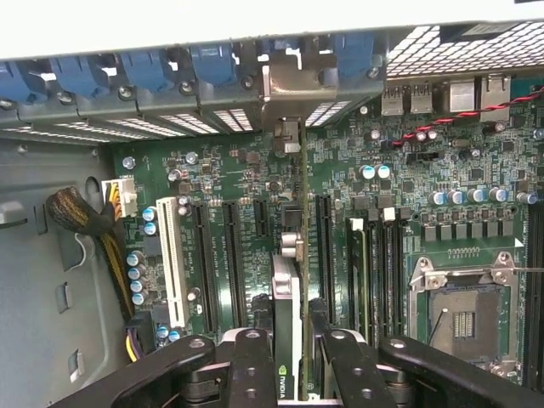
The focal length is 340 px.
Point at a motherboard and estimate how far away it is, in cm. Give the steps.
Position in the image: (418, 223)
Endpoints: (126, 242), (528, 242)
Span in the image = 528 - 126 = 402 px
Real span ≈ 27.5 cm
Depth = focal length · real span / span in the image = 340 · 27.5 / 402 = 23.3 cm
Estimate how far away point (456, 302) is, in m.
0.23
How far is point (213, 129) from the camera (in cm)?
18.8
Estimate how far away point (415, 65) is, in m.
0.16
